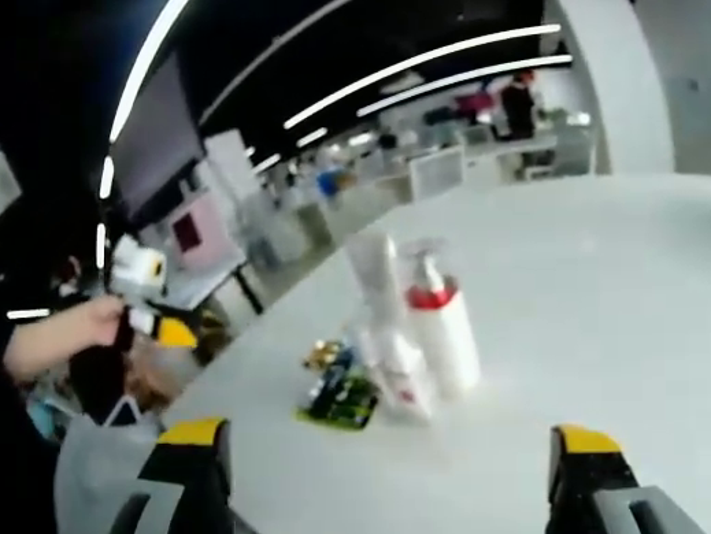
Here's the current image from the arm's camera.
The front-to-back separation from the spot at pixel (559, 471) back to the tube at pixel (374, 277) is 207 mm.
Measured from the camera, the spot at pixel (410, 70) is 3912 mm away.
The spot at pixel (259, 260) appears at a camera distance of 4096 mm.
In camera coordinates, the spot at pixel (432, 415) has a depth of 247 mm.
The spot at pixel (311, 459) and the tube at pixel (374, 277) sit about 209 mm from each other.
In the real scene, the spot at pixel (259, 260) and the spot at pixel (410, 70) are separated by 3846 mm, point to point.
The depth of the spot at pixel (181, 375) exceeds that of the spot at pixel (489, 238) by 833 mm.
